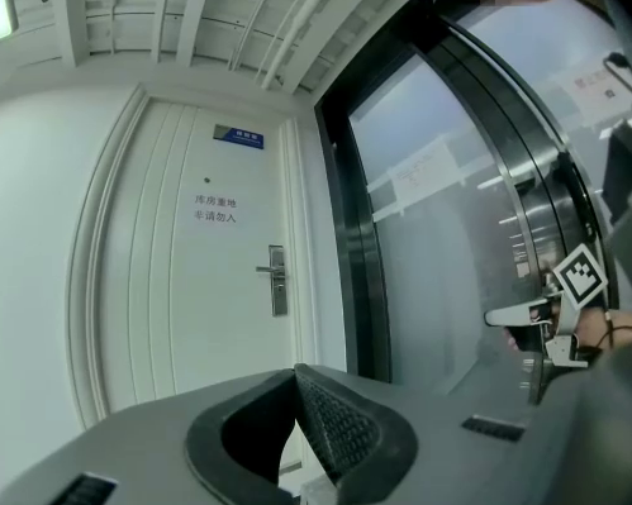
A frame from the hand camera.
Not the pixel distance, the real one: how far is the lock at (276, 280) from the spot at (345, 187)? 74.5 centimeters
From the camera, how far is the spot at (345, 187)? 121.2 centimeters
Please report the distance between the lens and the lock at (276, 280). 85.8 centimeters
Say how far the spot at (390, 155) is from the spot at (336, 396). 122.2 centimeters
What's the z-distance of the spot at (336, 396) from the camera? 6.8 centimeters
